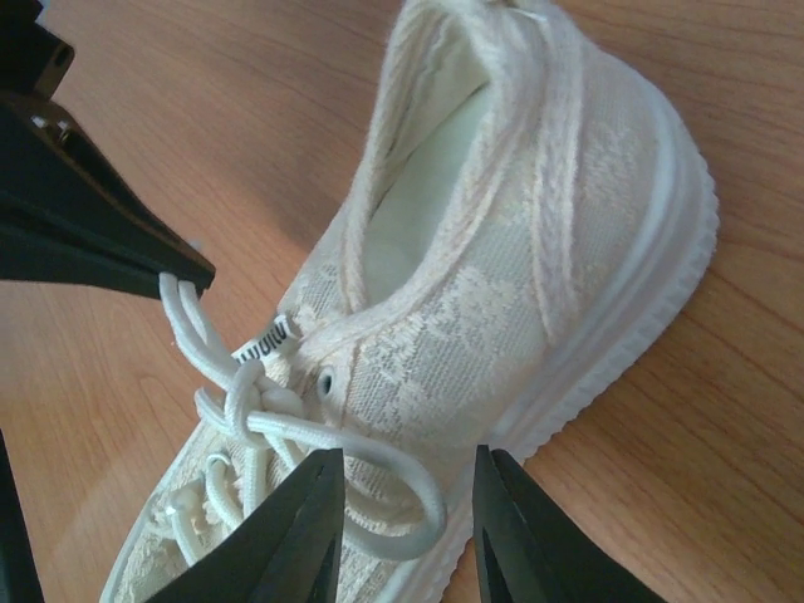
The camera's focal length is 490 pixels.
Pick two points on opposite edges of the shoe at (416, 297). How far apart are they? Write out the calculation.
Real size ≈ 15.8 cm
Endpoints: (204, 553), (615, 59)
Apparent size = √((615 - 204)² + (553 - 59)²) = 643 px
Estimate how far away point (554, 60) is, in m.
0.10
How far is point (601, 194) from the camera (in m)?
0.10
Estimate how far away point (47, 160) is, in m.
0.13
